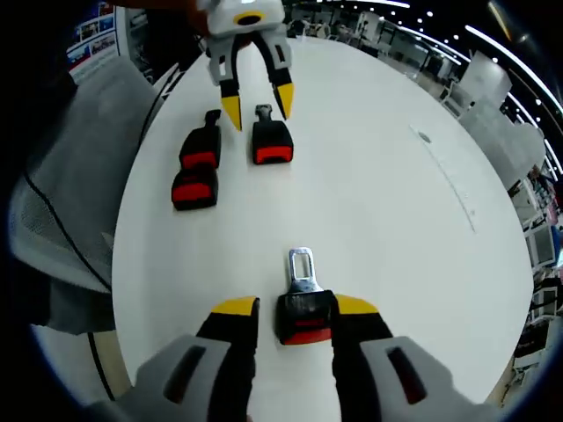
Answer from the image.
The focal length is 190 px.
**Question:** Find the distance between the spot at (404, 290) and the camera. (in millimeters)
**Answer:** about 173 mm

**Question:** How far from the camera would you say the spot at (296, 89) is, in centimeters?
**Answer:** about 36.3 cm

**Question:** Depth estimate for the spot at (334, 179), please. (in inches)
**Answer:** about 9.2 in

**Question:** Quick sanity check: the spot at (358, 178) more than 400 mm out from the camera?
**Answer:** nope

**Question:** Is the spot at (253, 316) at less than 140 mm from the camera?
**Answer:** yep

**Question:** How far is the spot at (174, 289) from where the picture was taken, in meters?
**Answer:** about 0.152 m

